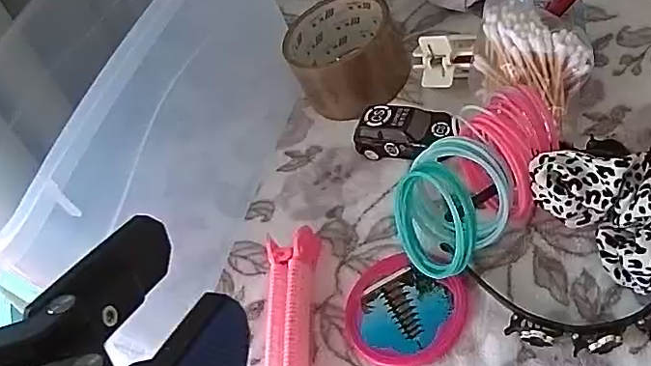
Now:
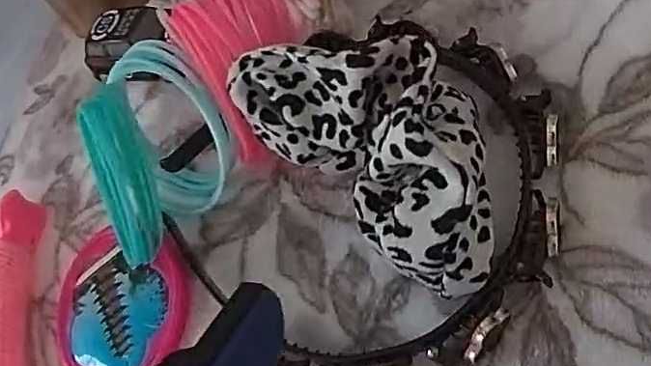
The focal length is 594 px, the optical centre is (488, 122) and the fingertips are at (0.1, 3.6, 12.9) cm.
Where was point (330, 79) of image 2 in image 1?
[603, 172]
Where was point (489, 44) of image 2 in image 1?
out of view
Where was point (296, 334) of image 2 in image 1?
[551, 317]
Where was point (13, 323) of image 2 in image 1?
[303, 321]
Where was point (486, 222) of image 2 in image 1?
out of view
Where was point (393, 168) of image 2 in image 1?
[636, 219]
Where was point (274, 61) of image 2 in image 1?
[563, 159]
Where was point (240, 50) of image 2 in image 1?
[534, 151]
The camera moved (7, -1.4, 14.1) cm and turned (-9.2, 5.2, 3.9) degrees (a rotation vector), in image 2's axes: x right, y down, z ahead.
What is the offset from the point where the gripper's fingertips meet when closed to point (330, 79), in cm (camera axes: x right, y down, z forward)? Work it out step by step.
Match in image 1: (603, 172)
Lens distortion: small
With the camera's turn undone = (603, 172) rotated by (9.2, -5.2, -3.9) degrees = (548, 70)
Shift in x = 548 - 330 = 218 px
Pixels from centre = 548 - 488 = 60 px
Depth = (focal length * move right - pixels from centre * move ahead) / shift = (594 * 7 - 60 * 14.1) / 218 = (4158 - 846) / 218 = 3312 / 218 = 15.2 cm
Right of the camera = (x - centre x) * depth / focal length = (330 - 488) * 15.2 / 594 = -4.0 cm
Down from the camera = (y - centre y) * depth / focal length = (79 - 122) * 15.2 / 594 = -1.1 cm
From the fingertips = (right, down, depth) - fingertips = (-4.0, -1.1, 15.2) - (0.1, 3.6, 12.9) = (-4.1, -4.7, 2.3) cm
Would closing now pinch that exact spot? no
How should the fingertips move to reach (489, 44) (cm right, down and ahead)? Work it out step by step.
Match in image 1: out of view, so can't triangulate
Depth by eye: about 19.7 cm
Right of the camera = (x - centre x) * depth / focal length = (489 - 488) * 19.7 / 594 = 0.0 cm
Down from the camera = (y - centre y) * depth / focal length = (44 - 122) * 19.7 / 594 = -2.6 cm
From the fingertips = (right, down, depth) - fingertips = (0.0, -2.6, 19.7) - (0.1, 3.6, 12.9) = (-0.1, -6.2, 6.8) cm
Would closing now pinch that exact spot? no
